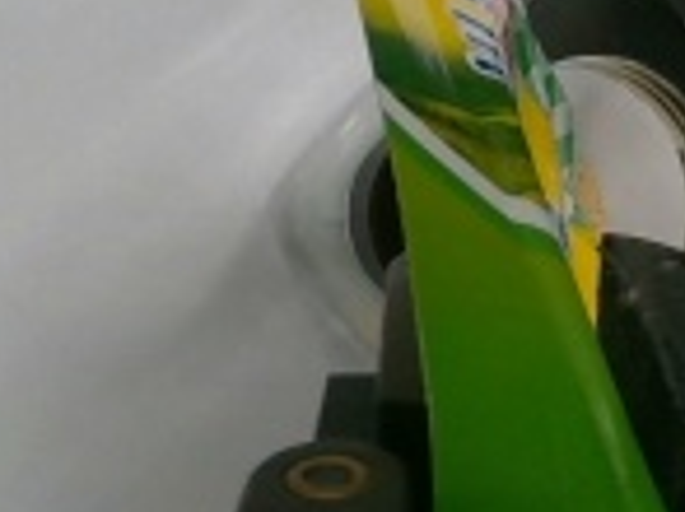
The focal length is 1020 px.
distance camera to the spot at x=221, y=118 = 24 centimeters
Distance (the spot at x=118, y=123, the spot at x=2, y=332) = 5 centimeters
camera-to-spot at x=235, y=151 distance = 24 centimeters
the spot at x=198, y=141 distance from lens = 24 centimeters
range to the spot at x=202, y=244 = 24 centimeters
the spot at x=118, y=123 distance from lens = 24 centimeters
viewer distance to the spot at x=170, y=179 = 24 centimeters
